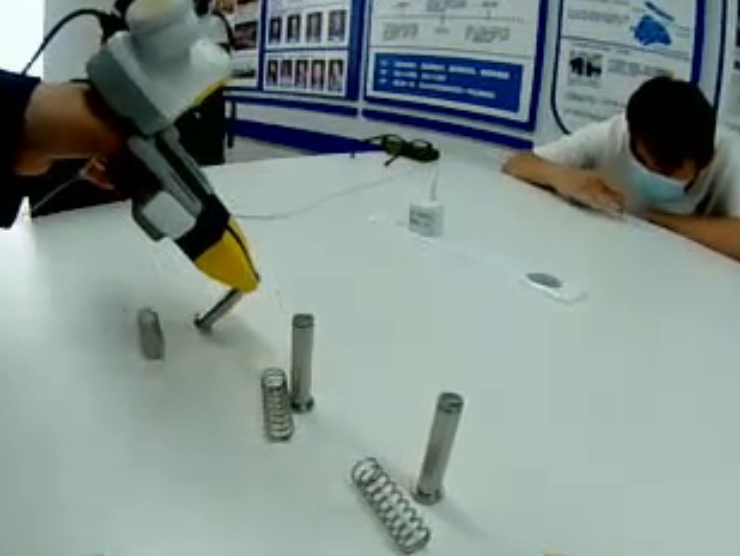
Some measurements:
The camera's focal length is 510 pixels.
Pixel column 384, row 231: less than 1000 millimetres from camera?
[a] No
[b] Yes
[b]
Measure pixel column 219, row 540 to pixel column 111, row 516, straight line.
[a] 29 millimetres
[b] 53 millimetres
[b]
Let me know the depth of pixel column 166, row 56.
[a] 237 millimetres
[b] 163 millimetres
[a]
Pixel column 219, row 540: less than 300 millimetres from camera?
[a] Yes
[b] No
[a]
